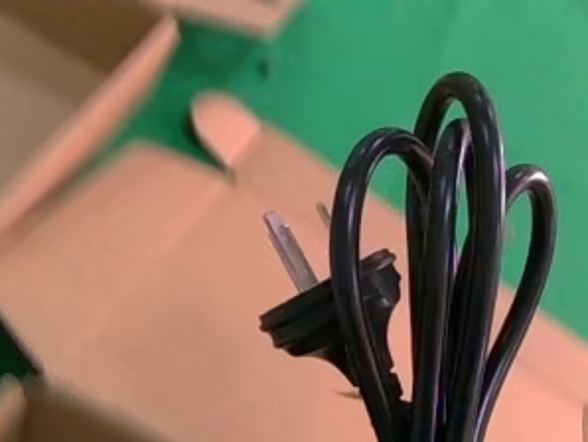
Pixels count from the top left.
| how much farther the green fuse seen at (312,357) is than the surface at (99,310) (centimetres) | not in the image |
| which farther the surface at (285,192) vs the surface at (366,109) | surface at (366,109) |
| camera depth of the surface at (409,2) (centimetres) | 56.9 |
